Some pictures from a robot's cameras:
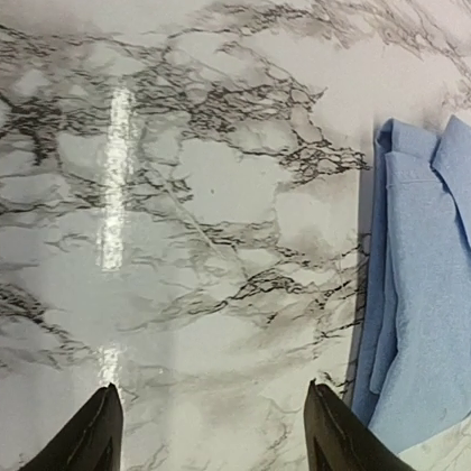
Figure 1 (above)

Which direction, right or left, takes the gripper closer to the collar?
right

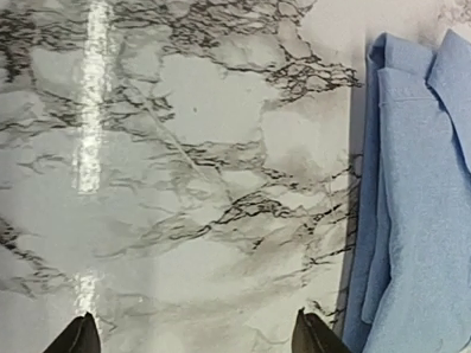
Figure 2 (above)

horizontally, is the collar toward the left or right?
right

